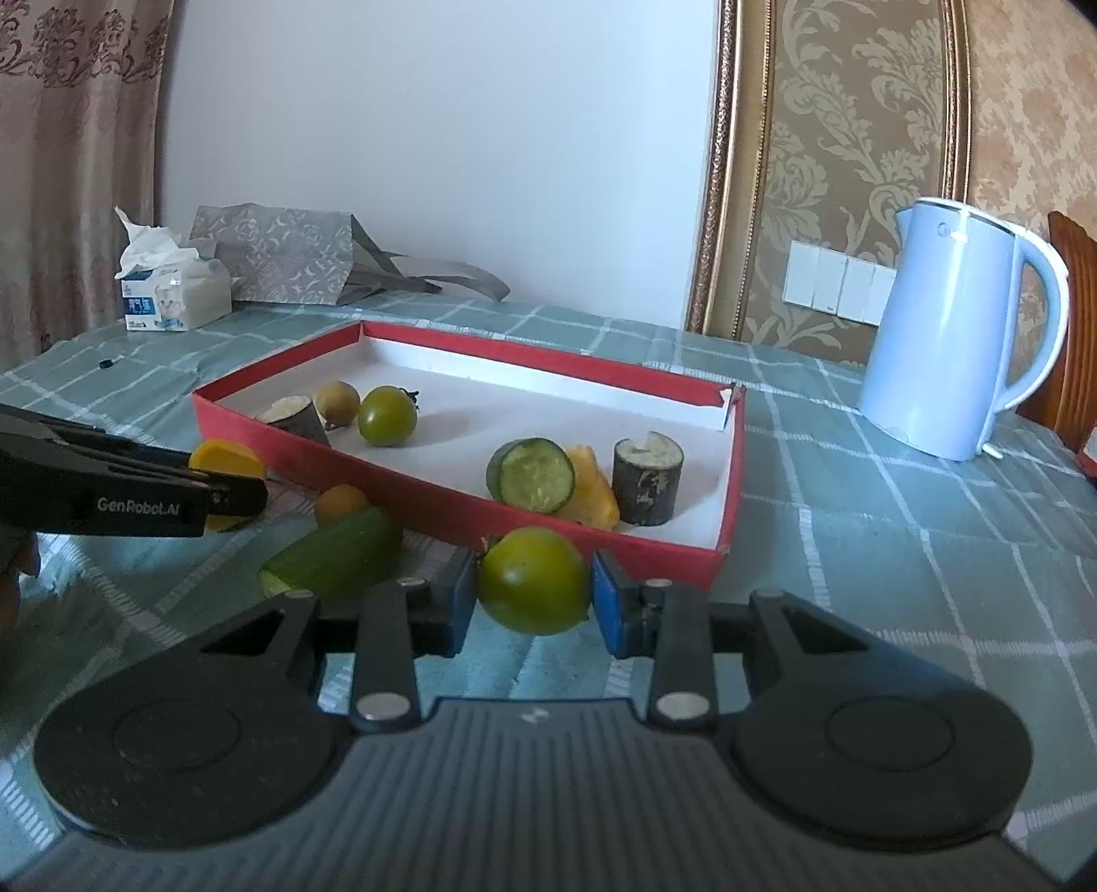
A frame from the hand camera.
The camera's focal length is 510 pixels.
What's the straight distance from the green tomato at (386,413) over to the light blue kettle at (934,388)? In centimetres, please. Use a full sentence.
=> The distance of the green tomato at (386,413) from the light blue kettle at (934,388) is about 45.8 centimetres.
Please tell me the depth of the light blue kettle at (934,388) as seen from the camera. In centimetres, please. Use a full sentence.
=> The light blue kettle at (934,388) appears at a camera distance of 35.9 centimetres.
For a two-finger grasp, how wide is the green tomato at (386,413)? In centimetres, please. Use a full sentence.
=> Width-wise, the green tomato at (386,413) comes in at 3.5 centimetres.
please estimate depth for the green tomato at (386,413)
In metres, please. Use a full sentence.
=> The distance between the lens and the green tomato at (386,413) is 0.288 metres.
